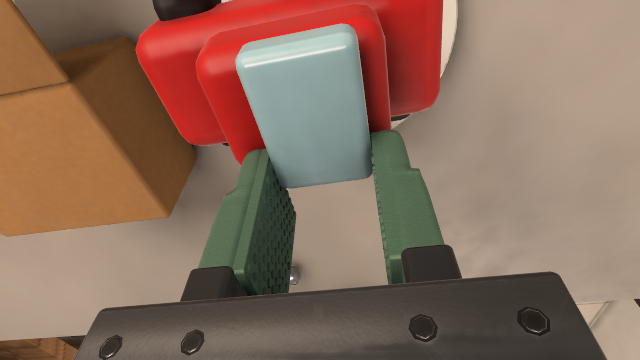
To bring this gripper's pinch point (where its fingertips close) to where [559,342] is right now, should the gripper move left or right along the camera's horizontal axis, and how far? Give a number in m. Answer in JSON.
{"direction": "right", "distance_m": 0.034}

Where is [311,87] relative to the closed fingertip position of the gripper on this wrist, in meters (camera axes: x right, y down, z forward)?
(-0.006, -0.026, -0.036)

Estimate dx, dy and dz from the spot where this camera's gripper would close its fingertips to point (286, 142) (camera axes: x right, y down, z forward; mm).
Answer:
(-14, -11, -23)

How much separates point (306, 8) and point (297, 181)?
0.061 meters

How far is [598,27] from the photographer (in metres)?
0.240

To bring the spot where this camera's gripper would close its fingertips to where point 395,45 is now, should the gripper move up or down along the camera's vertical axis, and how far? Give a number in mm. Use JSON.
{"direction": "up", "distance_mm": 48}

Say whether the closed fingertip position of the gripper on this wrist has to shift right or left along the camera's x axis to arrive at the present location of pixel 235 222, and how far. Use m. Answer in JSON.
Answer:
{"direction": "left", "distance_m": 0.027}

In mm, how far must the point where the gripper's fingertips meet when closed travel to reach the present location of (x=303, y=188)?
225

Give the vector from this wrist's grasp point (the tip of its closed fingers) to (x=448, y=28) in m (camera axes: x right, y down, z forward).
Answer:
(0.084, -0.103, 0.097)

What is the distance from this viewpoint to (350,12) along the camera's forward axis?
102 mm

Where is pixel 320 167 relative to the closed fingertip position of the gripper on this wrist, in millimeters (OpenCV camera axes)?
(-3, -4, -16)

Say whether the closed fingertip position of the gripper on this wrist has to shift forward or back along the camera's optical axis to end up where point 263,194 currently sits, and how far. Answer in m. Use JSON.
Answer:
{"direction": "back", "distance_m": 0.026}

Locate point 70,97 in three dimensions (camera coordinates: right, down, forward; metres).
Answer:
(-0.148, -0.049, 0.199)

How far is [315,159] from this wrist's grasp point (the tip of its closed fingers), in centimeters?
2.0

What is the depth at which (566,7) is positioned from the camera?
9.14 inches

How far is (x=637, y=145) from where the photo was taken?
308 millimetres

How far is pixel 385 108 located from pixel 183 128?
0.297ft

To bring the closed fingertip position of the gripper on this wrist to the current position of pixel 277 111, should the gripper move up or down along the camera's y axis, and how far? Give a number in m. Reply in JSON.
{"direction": "up", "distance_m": 0.020}

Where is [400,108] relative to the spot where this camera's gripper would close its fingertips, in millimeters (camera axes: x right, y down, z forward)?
(30, -29, 9)

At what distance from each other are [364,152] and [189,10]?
0.088 m
